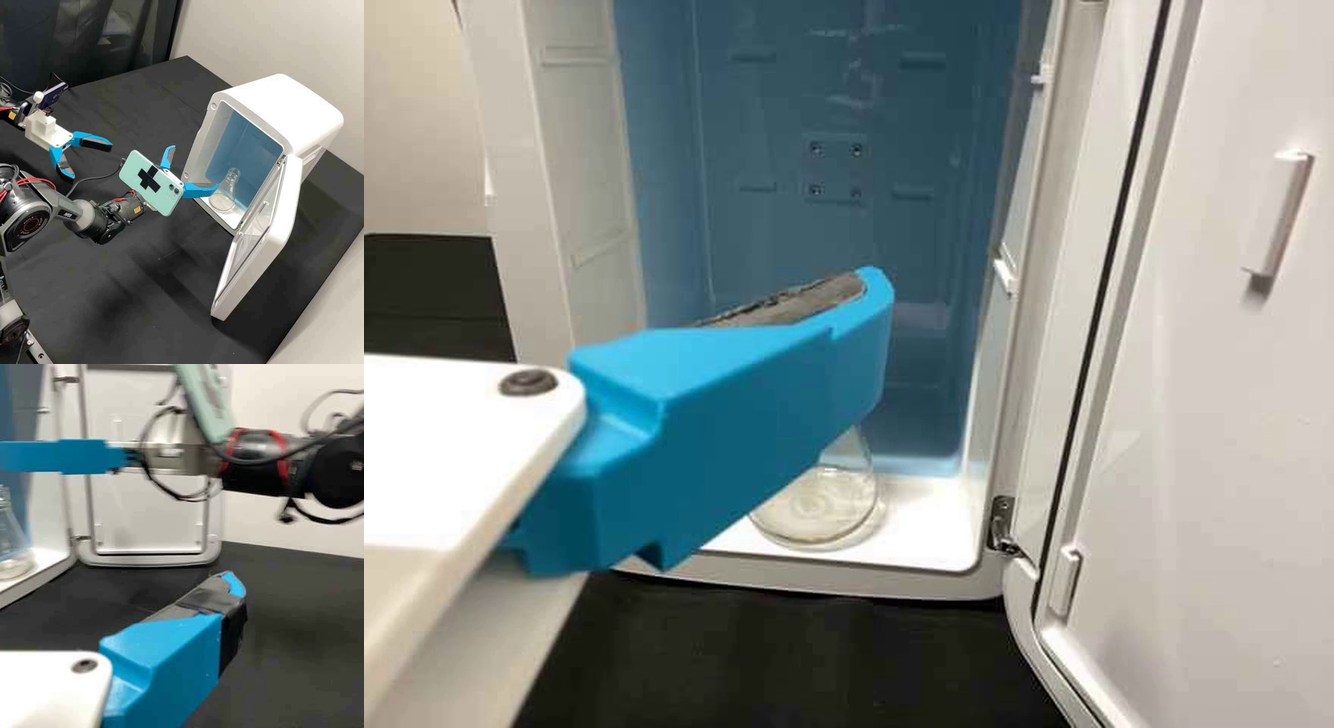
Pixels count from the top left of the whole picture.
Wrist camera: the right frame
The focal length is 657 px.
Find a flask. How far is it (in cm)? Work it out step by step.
Position in the image: (820, 509)
Endpoints: (786, 546), (873, 471)
Apparent size = √((873 − 786)² + (546 − 471)²) = 115 px
True size ≈ 6.9 cm
Depth = focal length × true size ÷ apparent size = 657 × 6.9 ÷ 115 = 39.4 cm
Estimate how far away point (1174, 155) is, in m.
0.218
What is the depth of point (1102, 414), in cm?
26.4
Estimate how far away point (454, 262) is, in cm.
90.5
